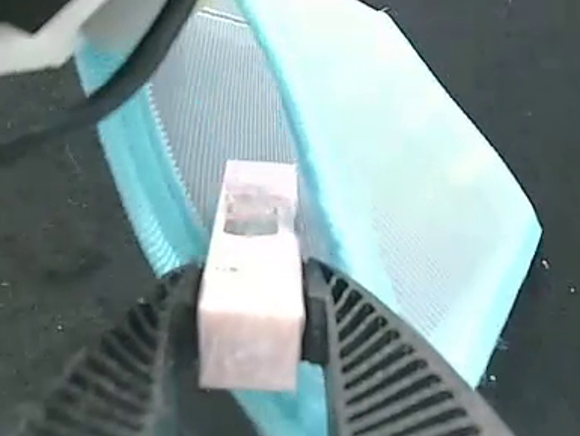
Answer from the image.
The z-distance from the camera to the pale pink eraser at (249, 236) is 5.5 in.
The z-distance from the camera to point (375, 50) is 12.0 in.
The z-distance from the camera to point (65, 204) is 9.7 in.
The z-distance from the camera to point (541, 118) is 12.6 in.
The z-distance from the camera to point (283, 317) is 4.7 in.
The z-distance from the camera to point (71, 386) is 3.7 in.
